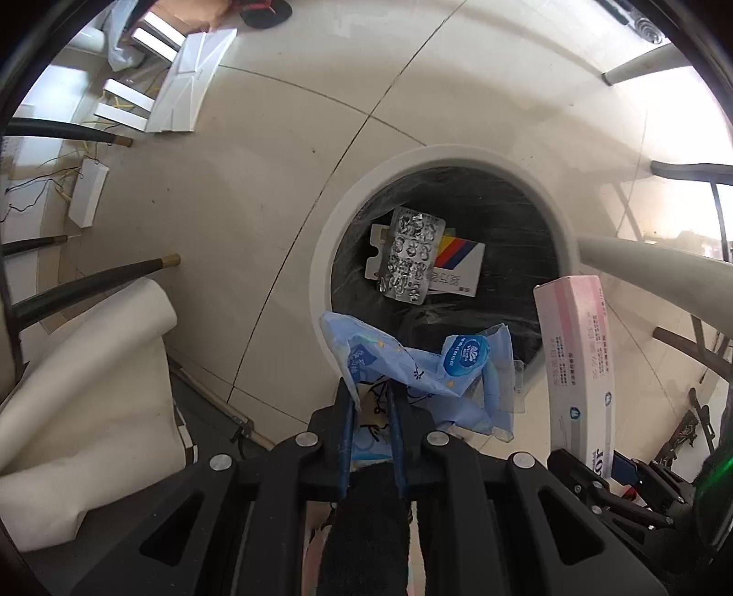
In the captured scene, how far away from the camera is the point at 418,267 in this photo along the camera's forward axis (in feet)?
1.107

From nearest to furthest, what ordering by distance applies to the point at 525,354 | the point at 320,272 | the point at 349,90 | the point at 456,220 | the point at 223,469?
the point at 223,469, the point at 320,272, the point at 525,354, the point at 456,220, the point at 349,90

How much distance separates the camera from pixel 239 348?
0.521 metres

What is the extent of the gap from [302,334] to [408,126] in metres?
0.429

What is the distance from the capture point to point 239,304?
49.5 centimetres

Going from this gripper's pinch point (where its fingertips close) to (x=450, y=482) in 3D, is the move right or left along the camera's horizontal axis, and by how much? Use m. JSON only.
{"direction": "right", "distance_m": 0.021}

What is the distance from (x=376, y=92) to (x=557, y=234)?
1.303 feet

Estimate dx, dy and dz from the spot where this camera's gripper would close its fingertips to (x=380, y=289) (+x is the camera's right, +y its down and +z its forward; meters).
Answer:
(0.014, -0.063, 0.222)

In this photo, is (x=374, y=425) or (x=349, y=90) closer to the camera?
(x=374, y=425)

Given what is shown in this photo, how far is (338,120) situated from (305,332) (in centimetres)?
39.2

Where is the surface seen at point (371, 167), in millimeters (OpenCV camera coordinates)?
(5, -245, 431)

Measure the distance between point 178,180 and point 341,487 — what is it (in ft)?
1.956

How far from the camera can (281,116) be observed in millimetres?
395

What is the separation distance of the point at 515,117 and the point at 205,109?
612 millimetres

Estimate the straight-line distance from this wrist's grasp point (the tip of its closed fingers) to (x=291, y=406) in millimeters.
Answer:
492

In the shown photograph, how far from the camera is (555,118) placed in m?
0.389

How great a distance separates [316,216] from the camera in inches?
17.85

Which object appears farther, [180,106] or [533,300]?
[180,106]

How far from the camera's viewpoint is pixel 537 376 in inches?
9.64

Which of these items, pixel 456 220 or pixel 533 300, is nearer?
pixel 533 300

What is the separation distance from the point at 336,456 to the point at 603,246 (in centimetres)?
43.4

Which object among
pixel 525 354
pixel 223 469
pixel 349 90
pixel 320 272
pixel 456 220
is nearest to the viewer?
pixel 223 469

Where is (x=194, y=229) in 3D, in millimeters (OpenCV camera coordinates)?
(-337, -160, 448)

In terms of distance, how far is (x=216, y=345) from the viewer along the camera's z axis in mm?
519

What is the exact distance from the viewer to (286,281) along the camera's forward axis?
0.485 meters

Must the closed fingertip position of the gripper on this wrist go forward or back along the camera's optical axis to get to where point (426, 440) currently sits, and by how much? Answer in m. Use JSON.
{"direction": "back", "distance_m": 0.054}

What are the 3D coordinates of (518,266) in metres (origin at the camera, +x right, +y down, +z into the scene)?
(0.173, -0.053, 0.289)
